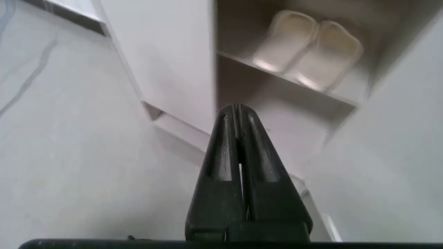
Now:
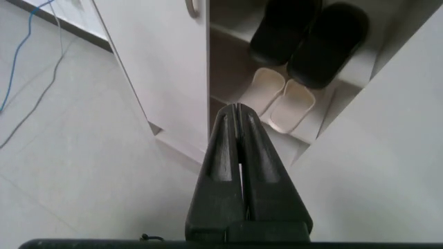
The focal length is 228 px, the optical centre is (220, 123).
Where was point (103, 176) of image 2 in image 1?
[91, 167]
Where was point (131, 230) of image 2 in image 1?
[120, 232]
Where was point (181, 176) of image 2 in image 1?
[182, 165]
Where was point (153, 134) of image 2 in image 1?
[150, 119]
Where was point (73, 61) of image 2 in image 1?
[66, 48]
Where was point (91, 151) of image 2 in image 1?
[80, 139]
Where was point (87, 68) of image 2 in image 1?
[81, 53]
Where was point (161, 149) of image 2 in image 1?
[159, 135]
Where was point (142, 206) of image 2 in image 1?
[135, 201]
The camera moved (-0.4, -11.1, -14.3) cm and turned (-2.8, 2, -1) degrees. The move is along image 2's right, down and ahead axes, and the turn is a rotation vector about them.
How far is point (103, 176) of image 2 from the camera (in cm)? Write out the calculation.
In image 1: (91, 167)
Lens distortion: small
Corrected for the turn = (91, 167) rotated by (2.8, -2, 1) degrees = (81, 154)
Parallax in x = 81 − 103 = -22 px
Pixels from centre = 81 − 220 = -139 px
Depth = (focal length × move right − pixels from centre × move ahead) ÷ parallax = (228 × (-0.4) − (-139) × (-14.3)) ÷ (-22) = (-91.2 − 1987.7) ÷ (-22) = -2078.9 ÷ (-22) = 94.5 cm
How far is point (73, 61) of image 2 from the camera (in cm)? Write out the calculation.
In image 1: (66, 48)
Lens distortion: small
Corrected for the turn = (66, 48) rotated by (2.8, -2, 1) degrees = (53, 30)
Parallax in y = 30 − 61 = -31 px
Pixels from centre = 30 − 123 = -93 px
Depth = (focal length × move down − pixels from centre × move ahead) ÷ parallax = (228 × (-11.1) − (-93) × (-14.3)) ÷ (-31) = (-2530.8 − 1329.9) ÷ (-31) = -3860.7 ÷ (-31) = 124.5 cm
